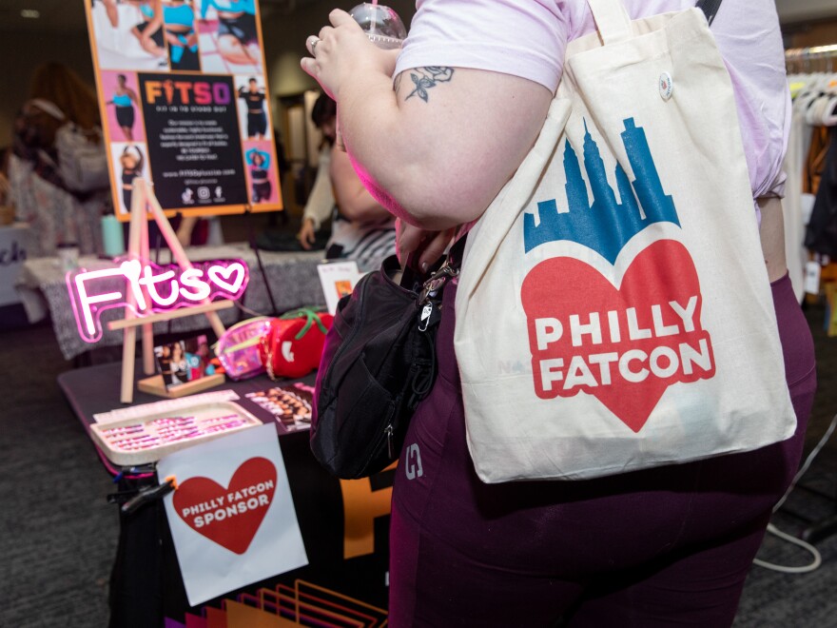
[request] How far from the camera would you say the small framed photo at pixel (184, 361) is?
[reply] About 212.7 centimetres
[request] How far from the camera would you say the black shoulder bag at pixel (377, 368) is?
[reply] About 131.6 centimetres
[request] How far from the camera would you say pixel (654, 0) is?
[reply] About 119.6 centimetres
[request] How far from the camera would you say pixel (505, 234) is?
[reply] About 115.8 centimetres
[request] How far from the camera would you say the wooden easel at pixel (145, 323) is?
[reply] About 215.3 centimetres
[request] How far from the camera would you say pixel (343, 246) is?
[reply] About 286.5 centimetres
